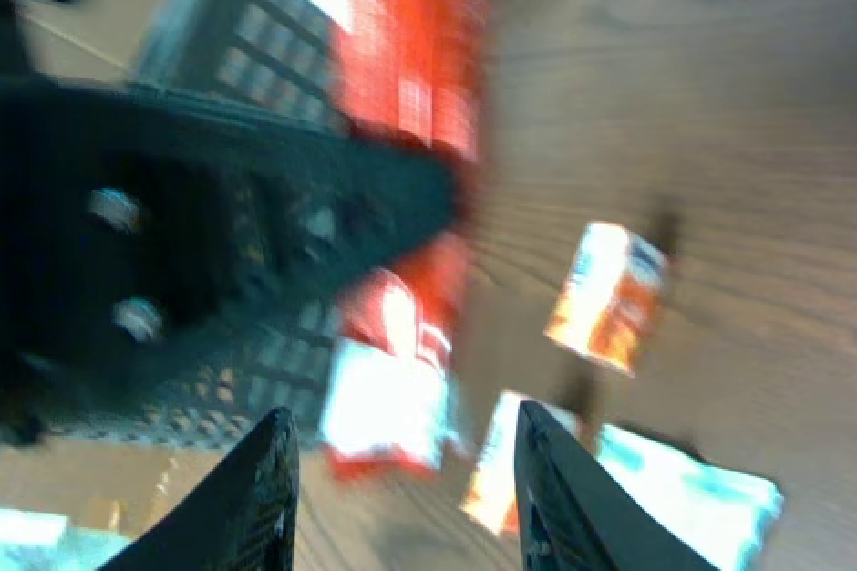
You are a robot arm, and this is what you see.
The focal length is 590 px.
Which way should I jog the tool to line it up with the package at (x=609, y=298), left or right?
right
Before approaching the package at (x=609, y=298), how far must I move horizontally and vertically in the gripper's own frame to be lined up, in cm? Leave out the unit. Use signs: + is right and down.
11.8, 9.5
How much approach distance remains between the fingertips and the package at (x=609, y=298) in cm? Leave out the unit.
21.5
